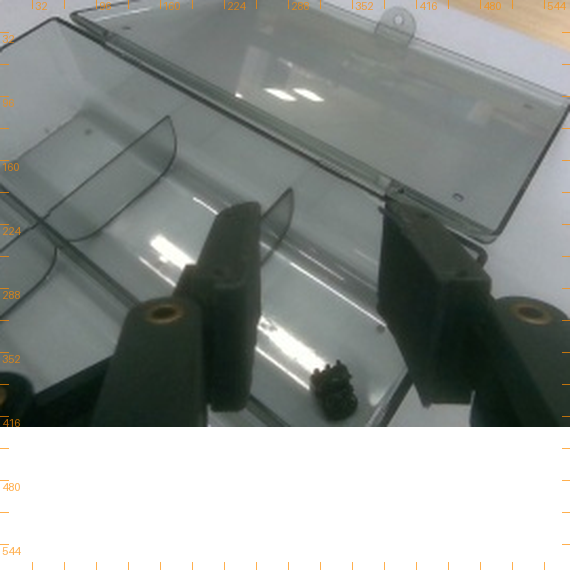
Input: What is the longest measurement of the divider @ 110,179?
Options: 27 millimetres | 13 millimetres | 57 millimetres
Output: 57 millimetres
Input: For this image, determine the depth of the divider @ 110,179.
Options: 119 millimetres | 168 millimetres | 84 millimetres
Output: 168 millimetres
